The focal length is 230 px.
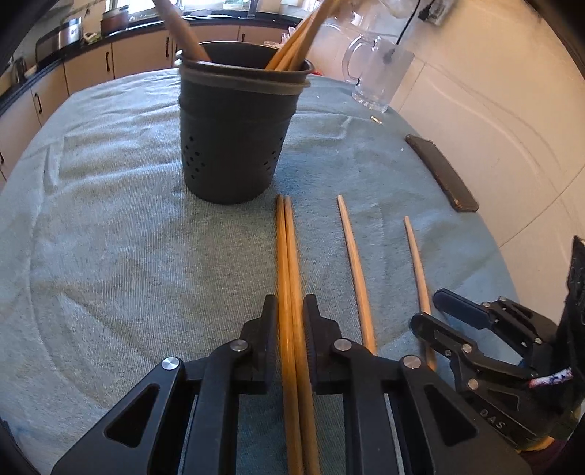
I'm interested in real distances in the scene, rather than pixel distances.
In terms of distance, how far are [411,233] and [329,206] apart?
0.08 meters

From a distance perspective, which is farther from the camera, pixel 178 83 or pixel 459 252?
pixel 178 83

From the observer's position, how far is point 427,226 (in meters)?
0.21

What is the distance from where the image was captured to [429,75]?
366 mm

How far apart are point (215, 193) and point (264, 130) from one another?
0.06m

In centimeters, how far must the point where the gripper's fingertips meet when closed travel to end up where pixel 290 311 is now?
0.7

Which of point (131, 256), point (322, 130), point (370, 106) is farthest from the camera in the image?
point (370, 106)

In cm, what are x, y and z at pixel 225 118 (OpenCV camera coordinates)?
(-3.3, -6.4, 9.8)

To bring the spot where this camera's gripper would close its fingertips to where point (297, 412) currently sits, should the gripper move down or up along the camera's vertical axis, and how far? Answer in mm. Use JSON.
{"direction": "down", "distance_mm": 55}

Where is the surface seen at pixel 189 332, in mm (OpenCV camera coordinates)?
(-56, 49, 108)

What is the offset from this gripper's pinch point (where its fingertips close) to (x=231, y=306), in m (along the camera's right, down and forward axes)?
(-0.034, 0.002, -0.008)

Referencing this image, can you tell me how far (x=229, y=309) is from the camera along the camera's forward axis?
0.12m

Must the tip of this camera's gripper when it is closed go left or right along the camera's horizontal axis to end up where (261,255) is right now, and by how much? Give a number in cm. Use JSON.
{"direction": "left", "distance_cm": 1.9}

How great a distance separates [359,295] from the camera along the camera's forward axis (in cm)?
14.1

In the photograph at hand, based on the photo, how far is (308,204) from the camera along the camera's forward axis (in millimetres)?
178

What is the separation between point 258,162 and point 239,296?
83 millimetres

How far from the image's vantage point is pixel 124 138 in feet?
0.55

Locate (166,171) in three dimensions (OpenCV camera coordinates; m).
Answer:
(-0.103, -0.059, 0.158)

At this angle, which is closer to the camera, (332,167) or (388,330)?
(388,330)

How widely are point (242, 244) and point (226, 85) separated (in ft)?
0.32

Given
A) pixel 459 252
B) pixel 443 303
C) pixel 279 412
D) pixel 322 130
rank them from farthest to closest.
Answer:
pixel 322 130
pixel 459 252
pixel 443 303
pixel 279 412

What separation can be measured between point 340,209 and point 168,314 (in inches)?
5.83

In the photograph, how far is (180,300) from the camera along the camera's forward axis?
0.378 ft

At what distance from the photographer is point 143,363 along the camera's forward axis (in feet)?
0.29

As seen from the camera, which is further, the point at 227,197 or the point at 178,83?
the point at 178,83

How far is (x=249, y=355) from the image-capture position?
7.5 centimetres

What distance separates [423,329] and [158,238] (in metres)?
0.19
